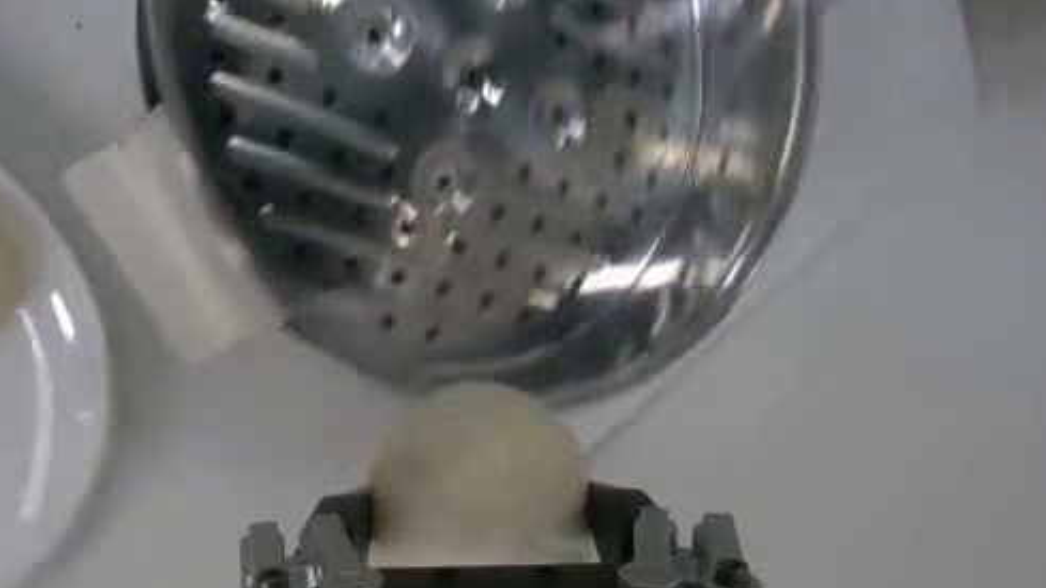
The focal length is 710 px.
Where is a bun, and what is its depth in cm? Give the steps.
Pixel: (480, 471)
Opposite edges: (477, 385), (477, 548)
Size in the image = 548 - 385 = 163 px
Real size ≈ 5.4 cm
Depth = focal length · real size / size in the image = 710 · 5.4 / 163 = 23.5 cm
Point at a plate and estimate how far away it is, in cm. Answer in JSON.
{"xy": [54, 409], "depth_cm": 41.1}
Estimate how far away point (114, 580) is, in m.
0.449
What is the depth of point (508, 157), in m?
0.360
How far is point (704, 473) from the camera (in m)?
0.653
